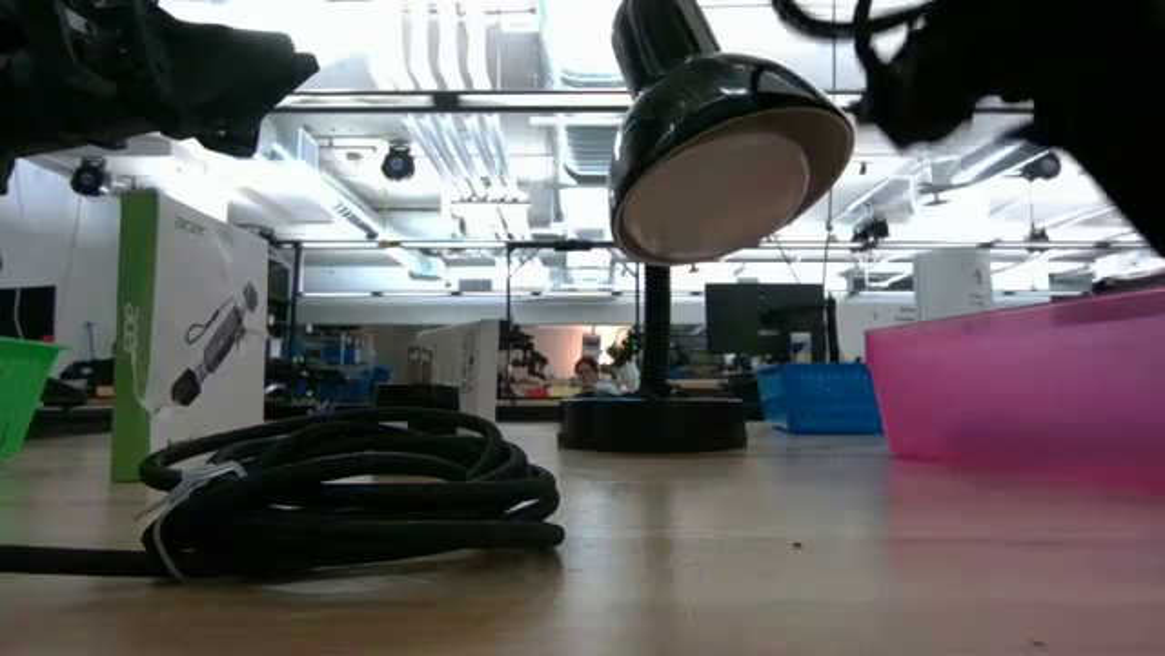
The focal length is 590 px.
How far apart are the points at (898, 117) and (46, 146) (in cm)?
47.9
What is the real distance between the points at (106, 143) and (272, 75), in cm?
11.2
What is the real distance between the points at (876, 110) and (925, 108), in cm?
6.8
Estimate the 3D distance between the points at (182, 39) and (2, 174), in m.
0.160
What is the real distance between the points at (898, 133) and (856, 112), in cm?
2.0
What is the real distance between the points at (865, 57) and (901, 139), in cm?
4.0
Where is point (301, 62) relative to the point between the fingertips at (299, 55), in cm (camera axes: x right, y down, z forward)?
-0.6, -0.2, 1.4
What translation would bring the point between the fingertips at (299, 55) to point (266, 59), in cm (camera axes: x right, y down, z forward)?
-0.9, 1.2, -2.1
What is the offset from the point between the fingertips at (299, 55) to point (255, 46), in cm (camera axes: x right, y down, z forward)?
-1.4, 0.5, -2.3
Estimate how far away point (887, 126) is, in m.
0.264
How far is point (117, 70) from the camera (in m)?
0.330
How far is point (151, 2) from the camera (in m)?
0.378
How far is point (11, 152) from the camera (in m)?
0.364
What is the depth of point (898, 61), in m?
0.253
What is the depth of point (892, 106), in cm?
24.8
